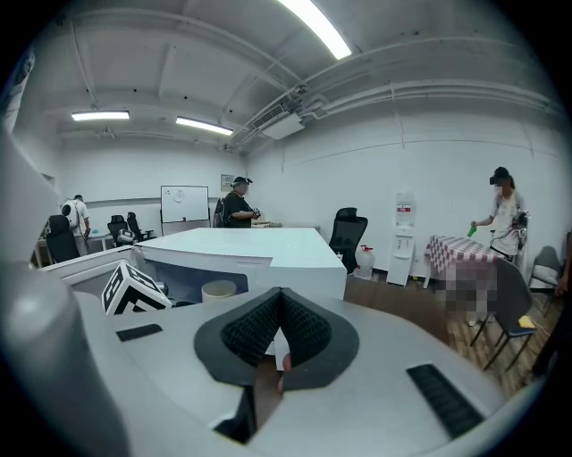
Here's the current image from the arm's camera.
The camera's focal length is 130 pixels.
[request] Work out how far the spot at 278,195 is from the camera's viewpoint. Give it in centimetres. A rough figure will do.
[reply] 338 centimetres
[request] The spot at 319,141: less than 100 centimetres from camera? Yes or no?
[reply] no
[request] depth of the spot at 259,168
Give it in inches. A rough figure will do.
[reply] 151 inches
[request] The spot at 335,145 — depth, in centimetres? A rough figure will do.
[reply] 223 centimetres
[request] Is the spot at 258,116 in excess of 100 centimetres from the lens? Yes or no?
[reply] yes
